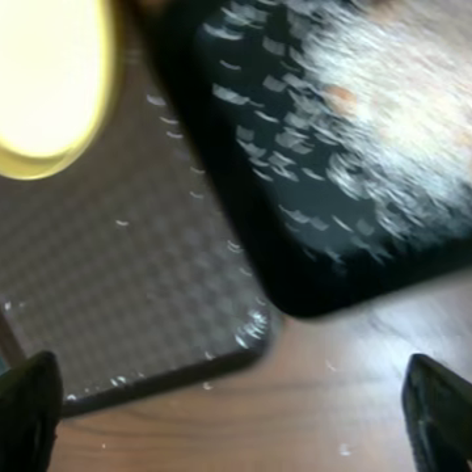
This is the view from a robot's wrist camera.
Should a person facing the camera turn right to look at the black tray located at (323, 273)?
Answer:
no
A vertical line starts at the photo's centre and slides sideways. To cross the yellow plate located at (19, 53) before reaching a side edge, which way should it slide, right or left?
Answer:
left
